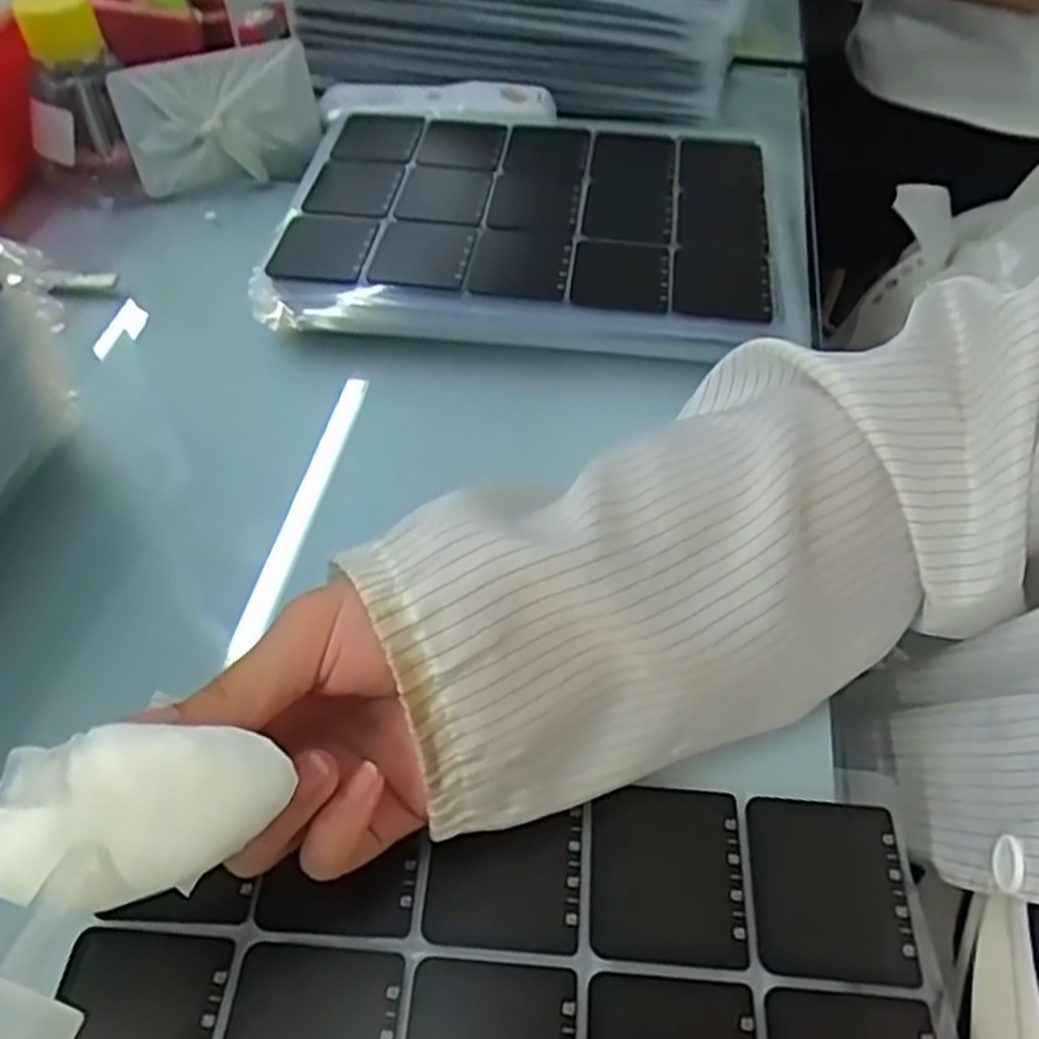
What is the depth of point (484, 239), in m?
0.48
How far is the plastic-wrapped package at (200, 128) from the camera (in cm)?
52.6
